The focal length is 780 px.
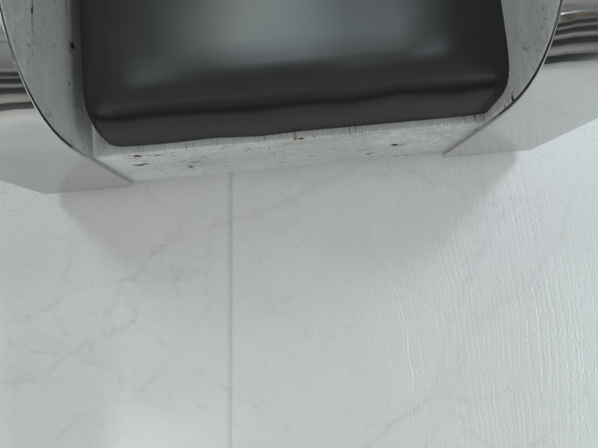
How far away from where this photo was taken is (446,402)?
4.34ft

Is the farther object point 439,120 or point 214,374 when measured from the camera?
point 214,374

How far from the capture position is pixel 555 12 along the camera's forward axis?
76cm

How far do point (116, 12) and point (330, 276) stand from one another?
23.6 inches

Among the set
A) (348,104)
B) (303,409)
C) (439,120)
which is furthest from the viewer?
(303,409)

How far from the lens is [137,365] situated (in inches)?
51.8

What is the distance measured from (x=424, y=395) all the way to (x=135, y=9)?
2.60ft

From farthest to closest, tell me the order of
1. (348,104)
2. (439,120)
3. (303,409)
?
(303,409) → (439,120) → (348,104)

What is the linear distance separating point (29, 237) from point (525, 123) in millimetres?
830

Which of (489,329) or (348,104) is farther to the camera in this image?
(489,329)

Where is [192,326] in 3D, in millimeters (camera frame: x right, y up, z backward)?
(-183, -176, -1321)

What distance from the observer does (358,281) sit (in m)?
1.33

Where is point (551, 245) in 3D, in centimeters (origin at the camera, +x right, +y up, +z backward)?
(43, -4, -134)

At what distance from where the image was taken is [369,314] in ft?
4.36

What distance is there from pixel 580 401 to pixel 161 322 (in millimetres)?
727

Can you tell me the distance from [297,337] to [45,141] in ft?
2.00

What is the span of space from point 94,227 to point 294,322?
380 mm

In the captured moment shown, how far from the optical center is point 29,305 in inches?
51.8

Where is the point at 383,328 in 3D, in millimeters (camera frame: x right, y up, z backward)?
(145, -179, -1328)

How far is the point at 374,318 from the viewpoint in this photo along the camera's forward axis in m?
1.33

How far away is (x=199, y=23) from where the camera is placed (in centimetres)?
91

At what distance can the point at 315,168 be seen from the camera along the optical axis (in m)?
1.34

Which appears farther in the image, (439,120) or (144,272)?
(144,272)
